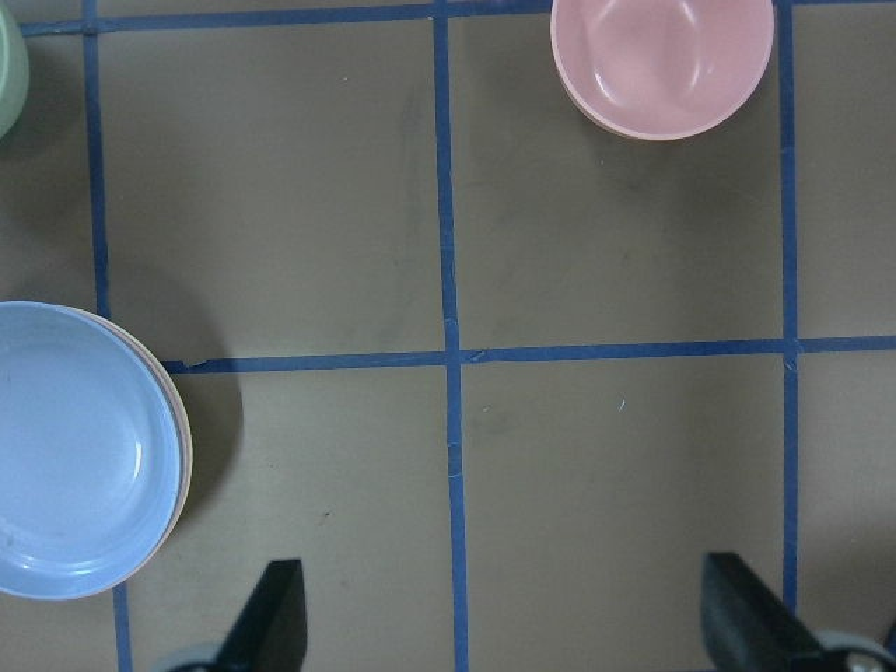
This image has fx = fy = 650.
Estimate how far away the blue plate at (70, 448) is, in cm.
44.5
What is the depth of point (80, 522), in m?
0.46
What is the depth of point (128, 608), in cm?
47.1
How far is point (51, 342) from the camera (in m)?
0.44
